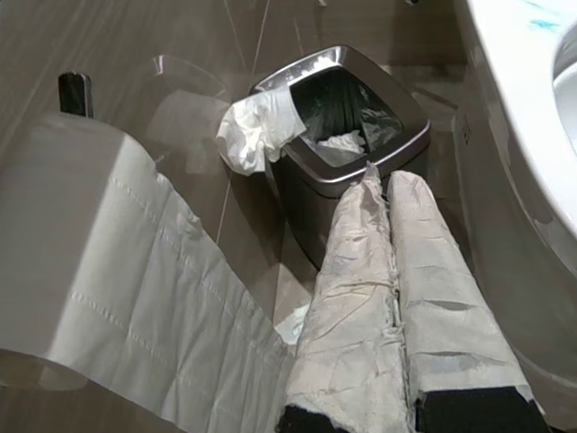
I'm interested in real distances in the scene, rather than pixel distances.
> Please determine how far apart the spot at pixel column 128, row 251 and the spot at pixel column 295, row 254 are. Round it. Reply in plain English.
Measured point to point, the spot at pixel column 128, row 251 and the spot at pixel column 295, row 254 are 67 cm apart.
> Can you tell me which is farther away, the spot at pixel column 177, row 303 or the spot at pixel column 114, row 282? Reply in plain English.
For the spot at pixel column 177, row 303 versus the spot at pixel column 114, row 282, the deeper object is the spot at pixel column 177, row 303.
> Tell me the distance from the viewpoint to the spot at pixel column 206, row 169. Round it. Reply in plain English.
The scene depth at the spot at pixel column 206, row 169 is 58 cm.
> What distance is the spot at pixel column 128, row 251 from the camera at? Round it. Reply in plain English.
The distance between the lens and the spot at pixel column 128, row 251 is 23 cm.
> Who's farther from the camera here, the spot at pixel column 185, row 322 or the spot at pixel column 295, row 254? Reply in plain English.
Depth comparison of the spot at pixel column 185, row 322 and the spot at pixel column 295, row 254: the farther is the spot at pixel column 295, row 254.
> What's the depth of the spot at pixel column 311, row 235 in this frame? Round it. Reply in plain English.
The picture puts the spot at pixel column 311, row 235 at a depth of 74 cm.
> I want to know how far the spot at pixel column 206, row 169 is from the spot at pixel column 177, row 303. Round it. Reply in plain English.
The straight-line distance between the spot at pixel column 206, row 169 and the spot at pixel column 177, row 303 is 32 cm.
